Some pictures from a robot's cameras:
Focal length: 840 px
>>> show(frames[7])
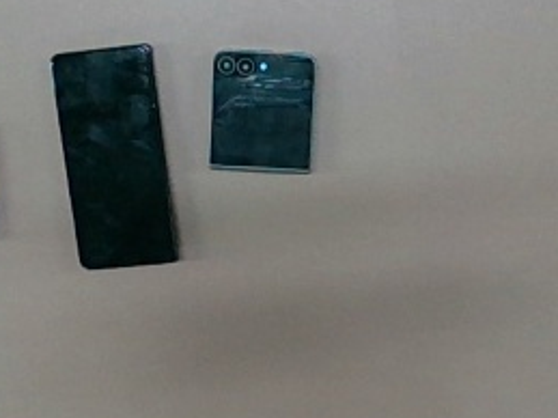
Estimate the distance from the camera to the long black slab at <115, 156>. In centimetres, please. About 59.3 centimeters
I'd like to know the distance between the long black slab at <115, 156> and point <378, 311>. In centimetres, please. About 22.2 centimeters
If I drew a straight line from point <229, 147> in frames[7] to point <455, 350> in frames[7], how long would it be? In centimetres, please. About 22.6 centimeters
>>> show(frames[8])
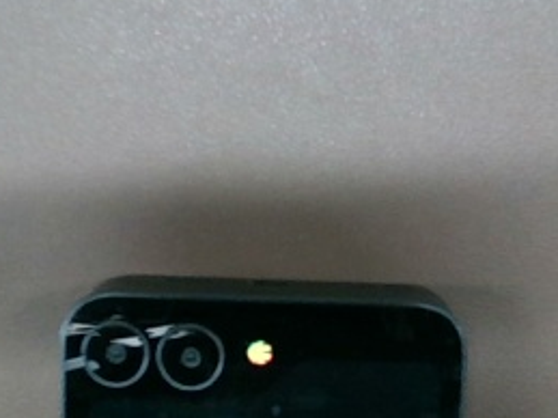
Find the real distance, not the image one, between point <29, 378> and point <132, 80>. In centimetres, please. About 6.1 centimeters
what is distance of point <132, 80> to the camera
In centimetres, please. About 15.7 centimeters
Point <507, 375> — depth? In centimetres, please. About 16.1 centimeters
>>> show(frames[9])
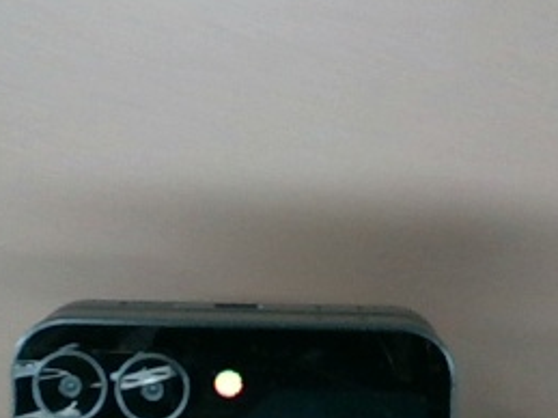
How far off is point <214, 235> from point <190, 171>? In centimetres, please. About 1.7 centimeters
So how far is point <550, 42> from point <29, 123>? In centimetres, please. About 12.8 centimeters
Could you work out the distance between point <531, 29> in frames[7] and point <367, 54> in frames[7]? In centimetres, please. About 11.4 centimeters
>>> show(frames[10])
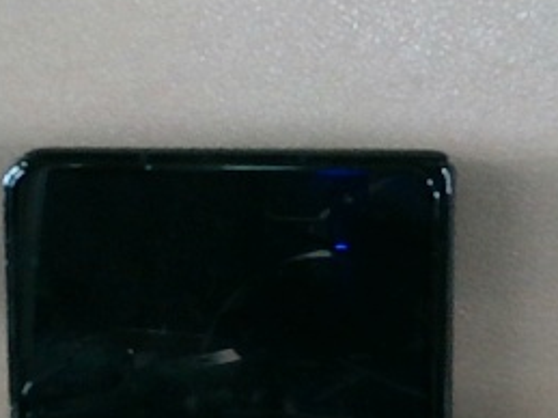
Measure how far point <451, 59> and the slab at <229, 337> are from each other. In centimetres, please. About 5.6 centimeters
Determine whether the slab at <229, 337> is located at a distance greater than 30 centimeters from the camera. No
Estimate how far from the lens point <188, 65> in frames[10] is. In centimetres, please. About 13.7 centimeters
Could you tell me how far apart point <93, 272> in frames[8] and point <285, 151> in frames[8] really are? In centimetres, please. About 4.3 centimeters
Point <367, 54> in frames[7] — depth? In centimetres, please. About 57.9 centimeters
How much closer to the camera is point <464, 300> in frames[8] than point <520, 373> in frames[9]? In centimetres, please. 4.9 centimeters
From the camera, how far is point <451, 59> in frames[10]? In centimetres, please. About 13.3 centimeters
